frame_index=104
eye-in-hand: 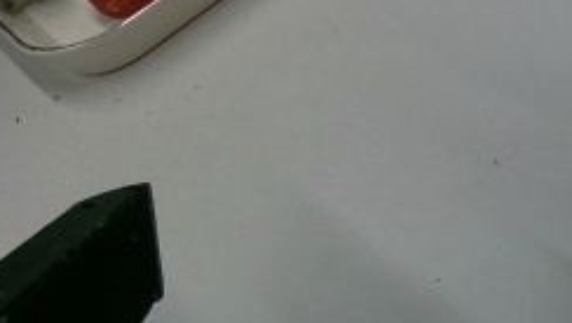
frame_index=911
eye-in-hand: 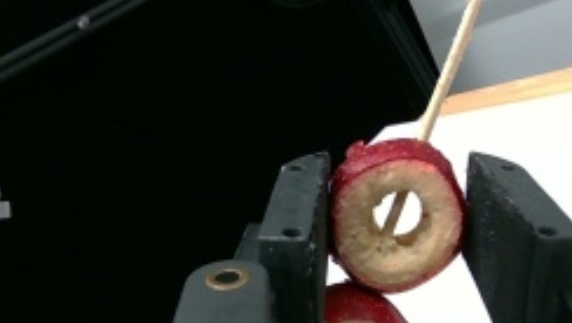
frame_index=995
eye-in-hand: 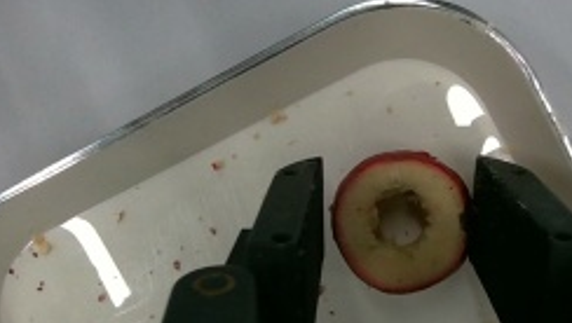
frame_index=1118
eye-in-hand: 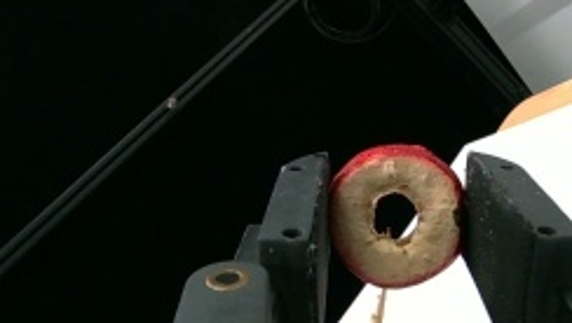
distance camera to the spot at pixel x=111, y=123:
125.3 cm
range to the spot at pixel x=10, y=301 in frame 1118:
114.1 cm
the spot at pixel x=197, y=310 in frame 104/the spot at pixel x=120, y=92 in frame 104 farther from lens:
the spot at pixel x=120, y=92 in frame 104
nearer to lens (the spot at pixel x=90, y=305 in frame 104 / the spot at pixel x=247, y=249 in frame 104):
the spot at pixel x=90, y=305 in frame 104
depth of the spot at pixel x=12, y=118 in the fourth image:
120.3 cm
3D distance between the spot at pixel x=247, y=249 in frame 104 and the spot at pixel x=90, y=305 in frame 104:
6.7 cm
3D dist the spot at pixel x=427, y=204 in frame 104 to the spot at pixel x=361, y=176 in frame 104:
2.0 cm
